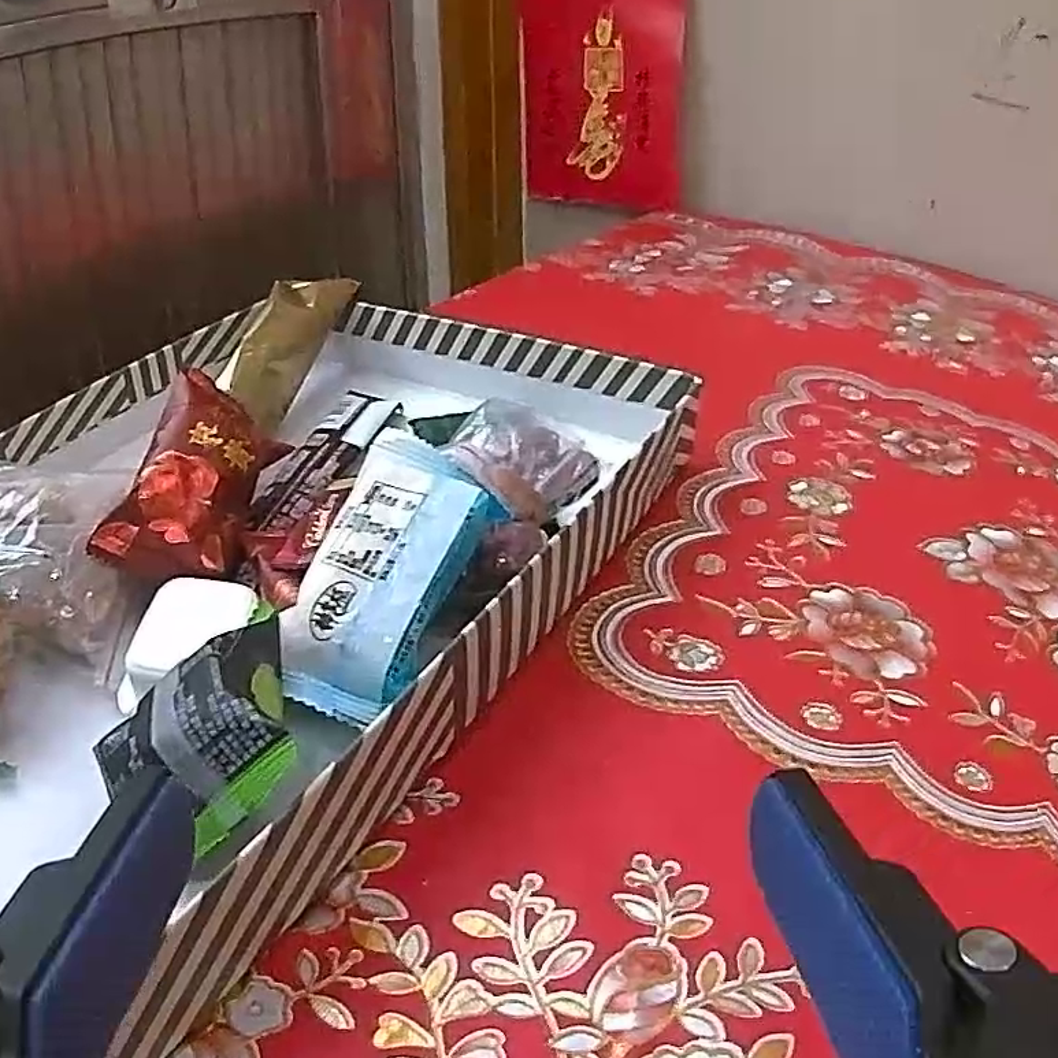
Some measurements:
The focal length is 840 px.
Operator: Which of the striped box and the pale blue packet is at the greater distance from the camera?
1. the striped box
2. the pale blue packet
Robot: 2
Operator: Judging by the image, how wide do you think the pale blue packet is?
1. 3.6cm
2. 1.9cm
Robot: 1
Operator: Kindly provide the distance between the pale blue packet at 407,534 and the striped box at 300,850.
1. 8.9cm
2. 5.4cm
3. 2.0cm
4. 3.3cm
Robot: 1
